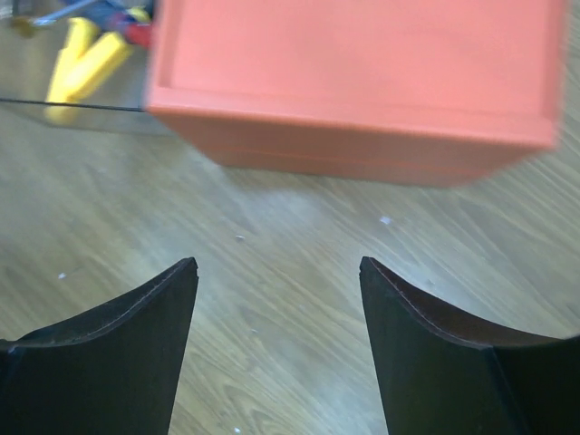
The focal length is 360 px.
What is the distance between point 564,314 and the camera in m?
0.317

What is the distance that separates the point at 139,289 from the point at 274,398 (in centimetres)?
26.9

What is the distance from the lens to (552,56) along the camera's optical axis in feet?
0.630

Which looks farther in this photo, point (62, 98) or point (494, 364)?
point (62, 98)

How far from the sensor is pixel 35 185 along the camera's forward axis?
1.212 feet

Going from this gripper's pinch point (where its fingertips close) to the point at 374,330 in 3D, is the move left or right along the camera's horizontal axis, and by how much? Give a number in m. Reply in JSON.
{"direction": "right", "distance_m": 0.035}

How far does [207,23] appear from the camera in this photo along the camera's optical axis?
21.0 cm

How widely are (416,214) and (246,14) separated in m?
0.224

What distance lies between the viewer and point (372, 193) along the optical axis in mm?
340

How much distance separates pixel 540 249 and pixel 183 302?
0.330 meters

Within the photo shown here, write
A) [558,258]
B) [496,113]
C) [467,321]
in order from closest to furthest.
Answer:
[467,321]
[496,113]
[558,258]

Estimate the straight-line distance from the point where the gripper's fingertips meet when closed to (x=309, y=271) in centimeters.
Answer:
19.4

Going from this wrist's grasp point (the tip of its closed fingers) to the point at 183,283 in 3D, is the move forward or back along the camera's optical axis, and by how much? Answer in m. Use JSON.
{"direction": "back", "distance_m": 0.018}

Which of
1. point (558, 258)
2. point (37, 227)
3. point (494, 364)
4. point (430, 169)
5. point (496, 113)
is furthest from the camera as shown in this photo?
point (37, 227)

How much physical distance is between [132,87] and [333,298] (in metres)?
0.292

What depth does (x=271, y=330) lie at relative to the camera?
338mm

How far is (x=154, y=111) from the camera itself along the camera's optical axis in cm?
20.9

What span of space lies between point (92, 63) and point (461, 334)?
0.302 metres

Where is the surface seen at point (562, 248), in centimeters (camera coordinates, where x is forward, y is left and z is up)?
(32.1, -24.7, -2.7)

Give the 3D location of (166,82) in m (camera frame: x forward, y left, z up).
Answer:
(0.208, 0.074, 0.080)

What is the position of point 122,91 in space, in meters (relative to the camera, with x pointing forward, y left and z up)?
(0.364, 0.175, 0.132)

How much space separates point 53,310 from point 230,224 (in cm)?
20.2

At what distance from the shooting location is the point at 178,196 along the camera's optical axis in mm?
356

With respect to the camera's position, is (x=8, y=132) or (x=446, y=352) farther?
(x=8, y=132)

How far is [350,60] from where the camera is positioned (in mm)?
202

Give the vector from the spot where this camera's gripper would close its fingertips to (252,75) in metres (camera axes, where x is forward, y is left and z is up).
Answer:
(0.056, 0.017, 0.103)

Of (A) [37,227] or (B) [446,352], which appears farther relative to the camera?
(A) [37,227]
